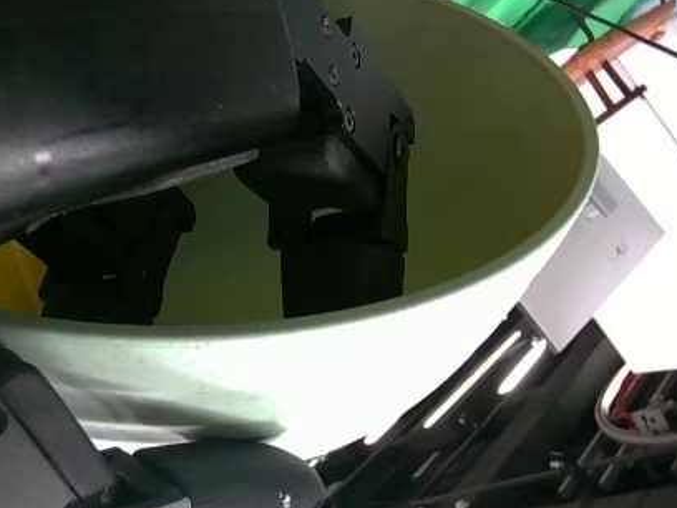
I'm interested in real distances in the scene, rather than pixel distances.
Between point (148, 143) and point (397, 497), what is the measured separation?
705.3cm

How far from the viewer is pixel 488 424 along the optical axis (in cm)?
637.8

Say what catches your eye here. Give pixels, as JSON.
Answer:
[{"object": "bowl", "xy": [483, 128]}]

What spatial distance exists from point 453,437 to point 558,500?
1.74 metres

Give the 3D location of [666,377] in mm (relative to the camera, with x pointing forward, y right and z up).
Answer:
(5228, 2636, -997)

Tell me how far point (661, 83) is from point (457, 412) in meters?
5.17

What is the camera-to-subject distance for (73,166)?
2.82 inches

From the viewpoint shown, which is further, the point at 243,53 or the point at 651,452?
the point at 651,452

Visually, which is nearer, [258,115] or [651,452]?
[258,115]

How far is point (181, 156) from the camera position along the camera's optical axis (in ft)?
0.27

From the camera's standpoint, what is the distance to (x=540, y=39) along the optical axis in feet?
3.33

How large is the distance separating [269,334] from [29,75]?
0.06 m

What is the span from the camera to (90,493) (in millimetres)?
99

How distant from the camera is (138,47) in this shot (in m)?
0.08

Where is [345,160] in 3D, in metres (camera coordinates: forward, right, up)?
(0.127, 0.001, 0.018)

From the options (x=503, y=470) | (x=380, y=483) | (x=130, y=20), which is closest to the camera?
(x=130, y=20)

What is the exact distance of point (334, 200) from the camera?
0.13m

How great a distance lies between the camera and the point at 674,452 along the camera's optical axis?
4.60 m
